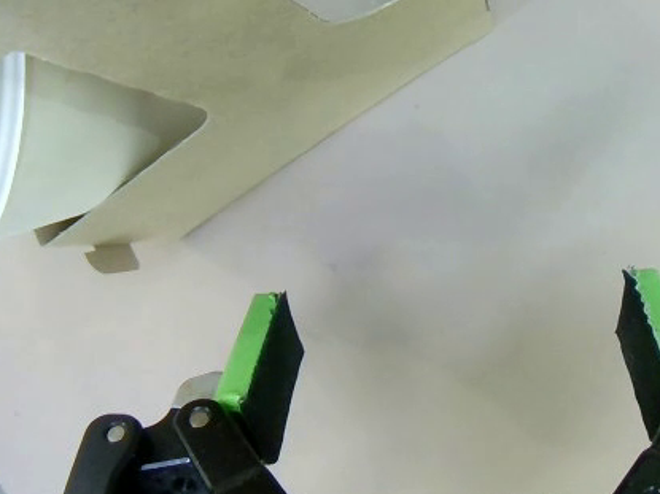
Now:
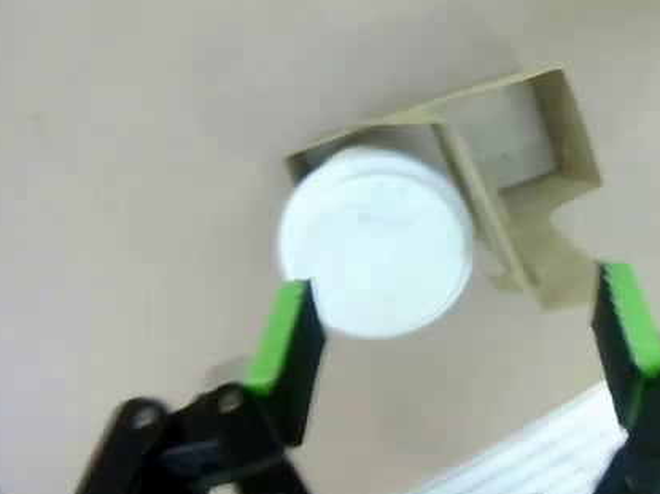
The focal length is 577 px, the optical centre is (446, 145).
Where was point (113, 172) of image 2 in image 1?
[361, 153]
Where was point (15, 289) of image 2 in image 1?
[176, 375]
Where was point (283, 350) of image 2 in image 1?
on the gripper
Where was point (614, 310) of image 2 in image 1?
on the gripper
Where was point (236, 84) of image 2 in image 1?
out of view
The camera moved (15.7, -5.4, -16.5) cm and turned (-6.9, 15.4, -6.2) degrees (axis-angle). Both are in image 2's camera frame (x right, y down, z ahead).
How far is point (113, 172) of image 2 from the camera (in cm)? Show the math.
In image 1: (361, 153)
Lens distortion: too large to triangulate
Depth ≈ 39.7 cm
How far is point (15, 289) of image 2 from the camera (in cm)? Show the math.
In image 1: (176, 375)
Lens distortion: too large to triangulate
Depth ≈ 38.3 cm
